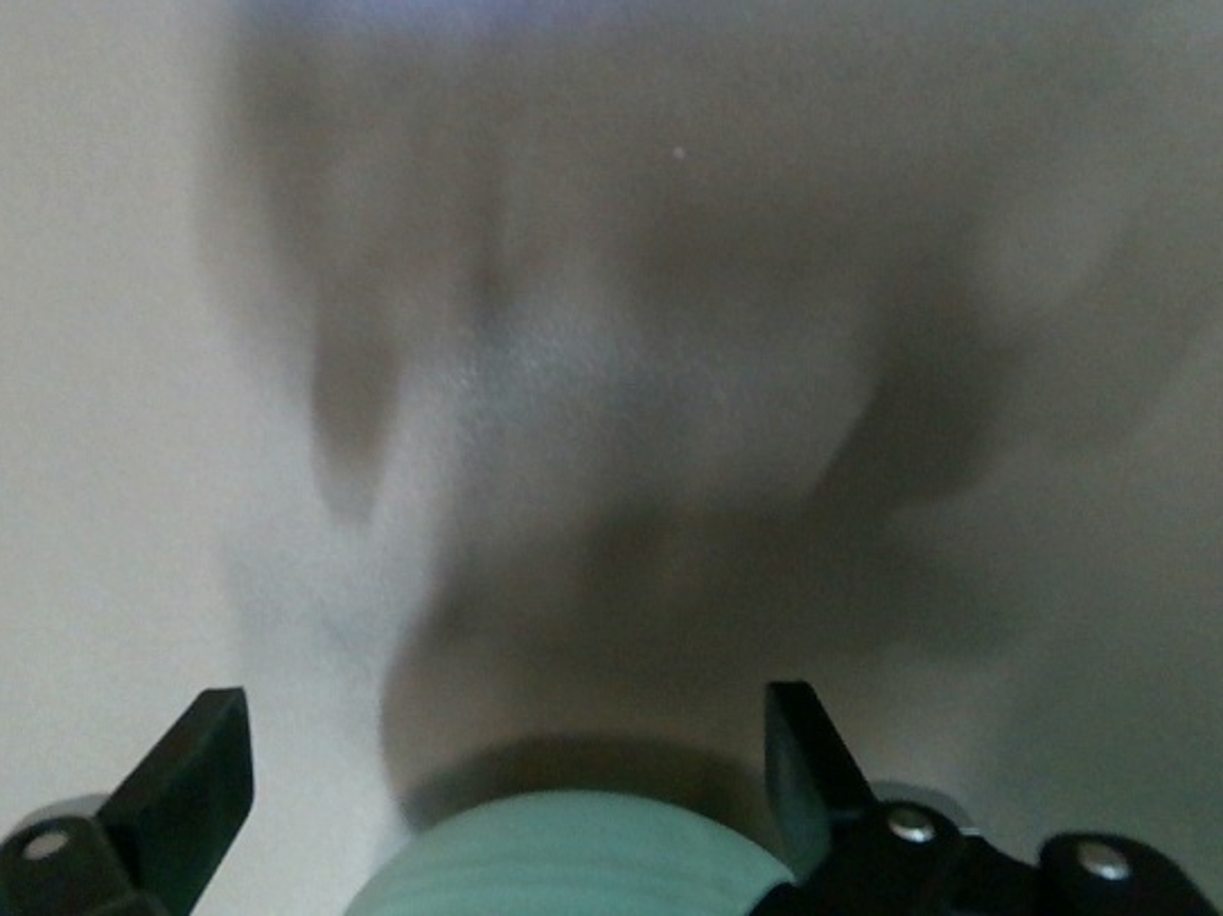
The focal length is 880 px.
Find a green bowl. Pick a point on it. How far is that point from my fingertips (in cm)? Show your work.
Where the fingertips would meet: at (512, 695), depth ≈ 16.4 cm
Green bowl: at (551, 853), depth ≈ 16.7 cm
Forward = object depth − fingertip depth = 16.7 − 16.4 = 0.3 cm
Right of the fingertips ≈ 0.7 cm
Down from the fingertips ≈ 3.2 cm
Distance = √(forward² + right² + down²) = √(0.3² + 0.7² + 3.2²) = 3.3 cm
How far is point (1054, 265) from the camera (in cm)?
12.8
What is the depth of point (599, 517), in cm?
16.3
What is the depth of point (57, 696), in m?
0.211
